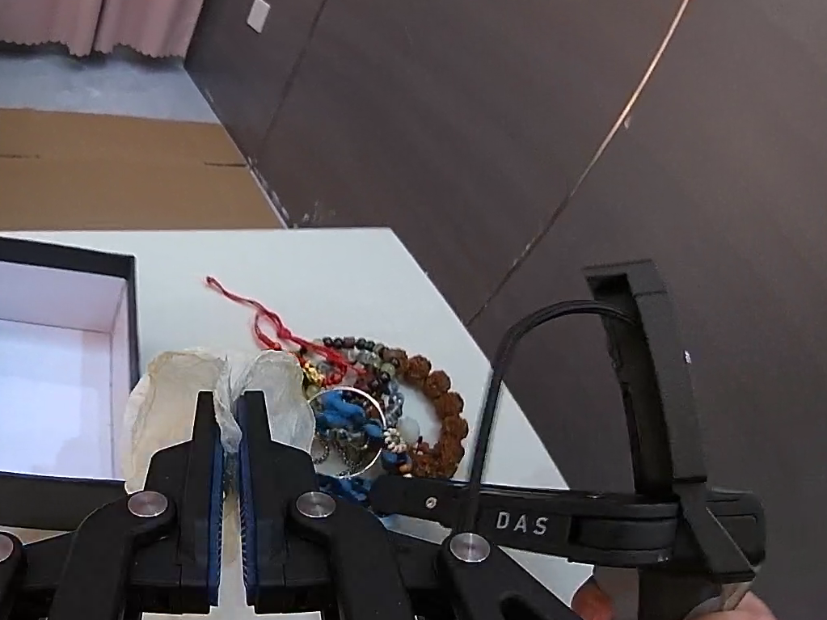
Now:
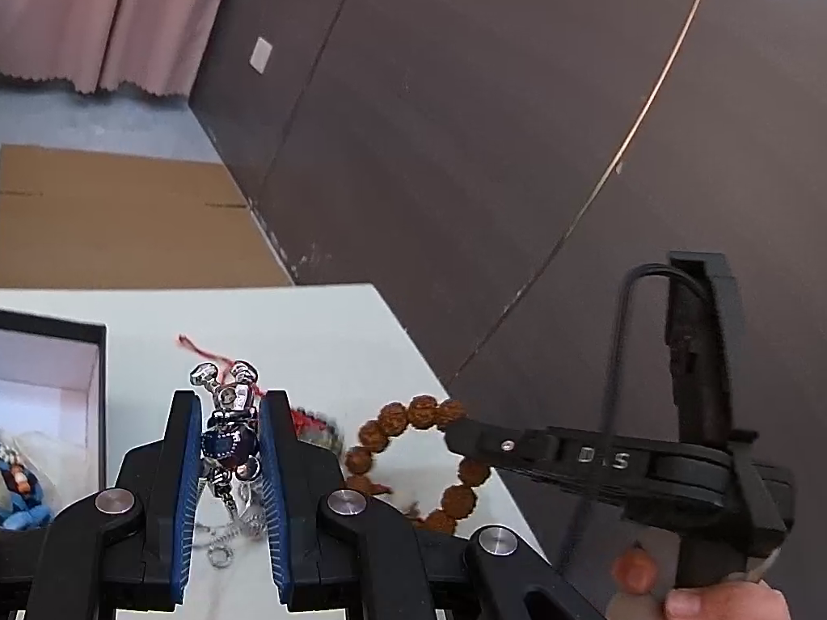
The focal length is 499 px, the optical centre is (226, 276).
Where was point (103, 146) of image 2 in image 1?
[99, 108]
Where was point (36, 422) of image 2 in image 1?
[56, 366]
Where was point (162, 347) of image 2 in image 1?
[188, 289]
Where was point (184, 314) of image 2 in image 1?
[207, 255]
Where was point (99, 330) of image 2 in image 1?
[128, 261]
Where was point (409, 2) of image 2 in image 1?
out of view
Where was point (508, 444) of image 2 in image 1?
moved
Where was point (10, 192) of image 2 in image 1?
[6, 155]
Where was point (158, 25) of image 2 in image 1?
out of view
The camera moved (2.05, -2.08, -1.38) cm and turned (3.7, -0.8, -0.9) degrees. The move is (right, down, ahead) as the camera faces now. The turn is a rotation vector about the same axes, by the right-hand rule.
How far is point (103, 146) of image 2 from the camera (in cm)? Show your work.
Match in image 1: (99, 108)
Lens distortion: too large to triangulate
Depth by eye ≈ 140.5 cm
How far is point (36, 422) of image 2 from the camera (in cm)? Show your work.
Match in image 1: (56, 366)
Lens distortion: too large to triangulate
Depth by eye ≈ 25.5 cm
